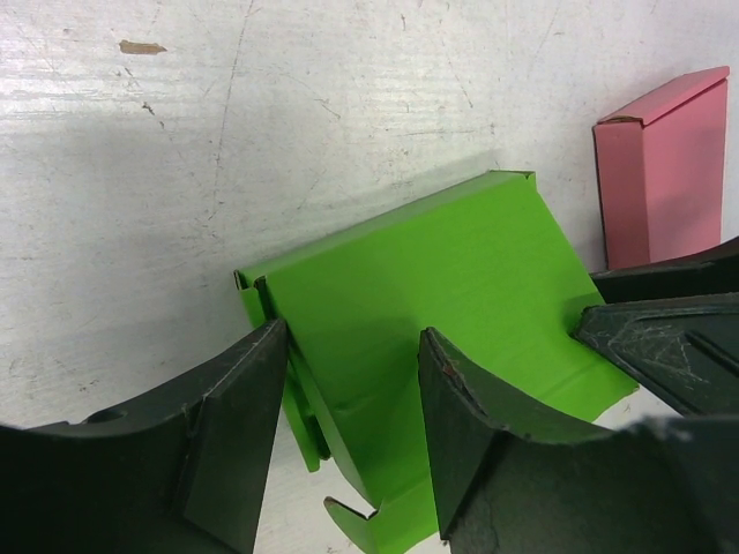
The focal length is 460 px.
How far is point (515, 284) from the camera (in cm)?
17.2
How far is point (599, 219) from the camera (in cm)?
26.6
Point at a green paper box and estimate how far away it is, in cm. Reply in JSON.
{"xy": [473, 262], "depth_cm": 16.9}
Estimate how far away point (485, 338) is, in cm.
16.1
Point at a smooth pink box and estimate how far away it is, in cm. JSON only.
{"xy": [661, 144], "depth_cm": 23.5}
